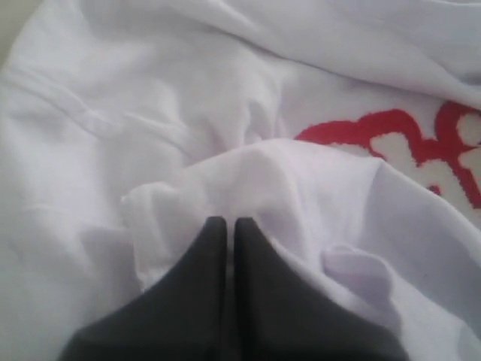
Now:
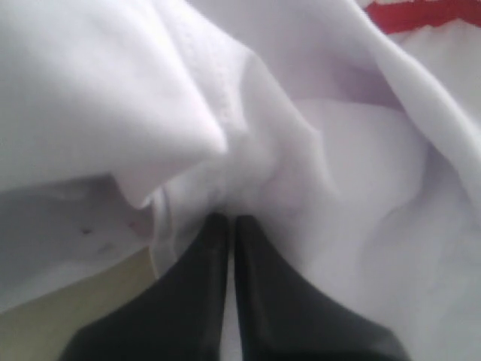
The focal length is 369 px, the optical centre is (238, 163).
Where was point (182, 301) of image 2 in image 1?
on the gripper
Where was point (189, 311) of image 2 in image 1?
on the gripper
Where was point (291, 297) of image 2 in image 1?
on the gripper
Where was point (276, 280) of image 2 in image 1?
on the gripper
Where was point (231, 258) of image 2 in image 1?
on the gripper
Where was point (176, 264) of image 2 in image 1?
on the gripper
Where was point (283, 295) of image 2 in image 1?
on the gripper
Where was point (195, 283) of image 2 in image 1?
on the gripper
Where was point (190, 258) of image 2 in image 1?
on the gripper
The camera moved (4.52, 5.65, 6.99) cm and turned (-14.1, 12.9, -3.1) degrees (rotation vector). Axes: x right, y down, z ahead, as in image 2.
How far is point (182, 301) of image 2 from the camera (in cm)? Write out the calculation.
Same point in image 1: it moves with the camera, so can't triangulate
Estimated depth ≈ 6.7 cm
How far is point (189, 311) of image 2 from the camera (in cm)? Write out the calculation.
Same point in image 1: it moves with the camera, so can't triangulate
Estimated depth ≈ 6.3 cm
